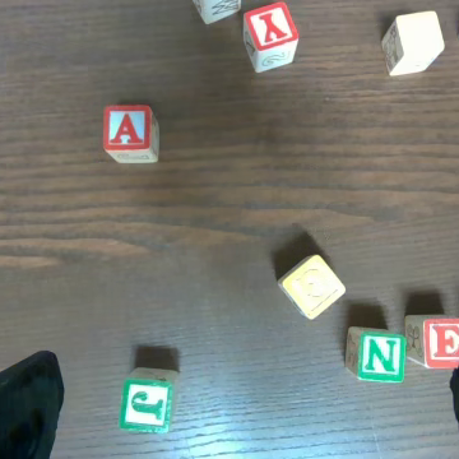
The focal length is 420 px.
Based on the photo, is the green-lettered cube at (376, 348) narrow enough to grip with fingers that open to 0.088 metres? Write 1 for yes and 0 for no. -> 1
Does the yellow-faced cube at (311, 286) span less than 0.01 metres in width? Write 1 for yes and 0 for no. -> 0
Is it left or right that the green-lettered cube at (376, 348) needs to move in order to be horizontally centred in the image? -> Left
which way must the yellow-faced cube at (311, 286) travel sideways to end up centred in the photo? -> Left
